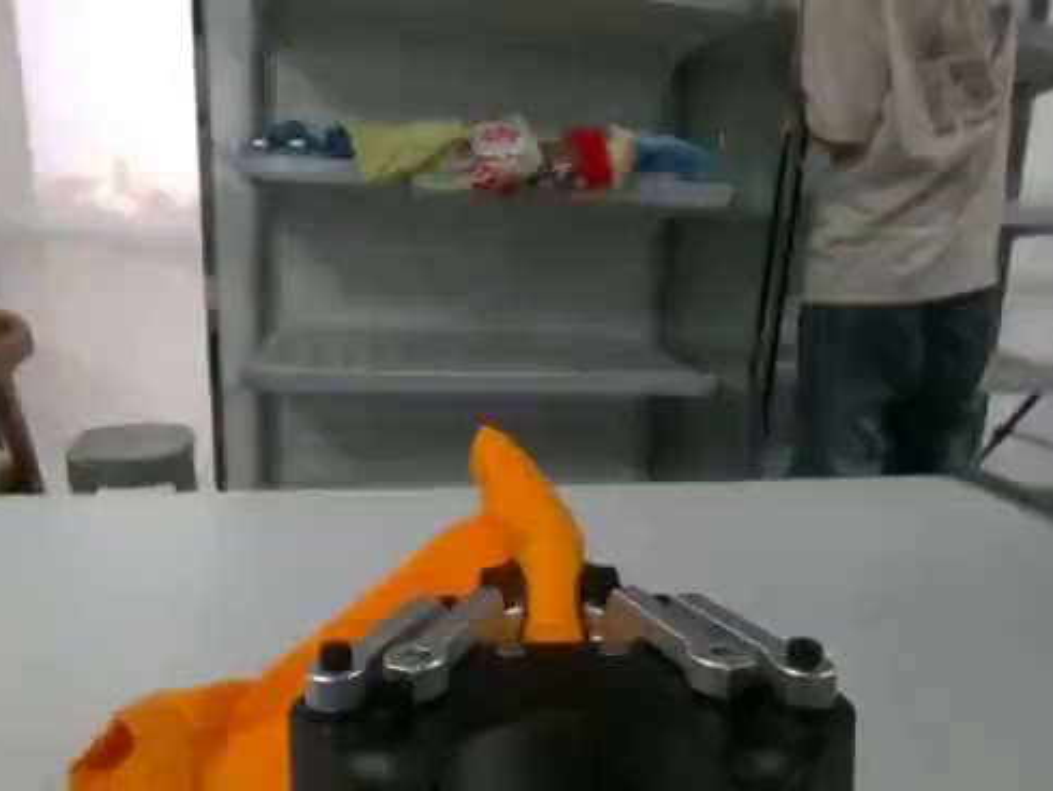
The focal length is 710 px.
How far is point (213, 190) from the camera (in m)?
1.071
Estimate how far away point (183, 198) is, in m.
1.674
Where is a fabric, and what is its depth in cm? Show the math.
Location: (892, 357)
Endpoints: (798, 383), (978, 383)
Apparent size = 978 − 798 = 180 px
Actual size ≈ 30.7 cm
Distance from the camera = focal length × actual size ÷ apparent size = 710 × 30.7 ÷ 180 = 121.1 cm
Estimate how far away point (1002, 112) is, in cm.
117.3
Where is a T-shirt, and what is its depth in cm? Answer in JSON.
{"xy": [905, 61], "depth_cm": 107.3}
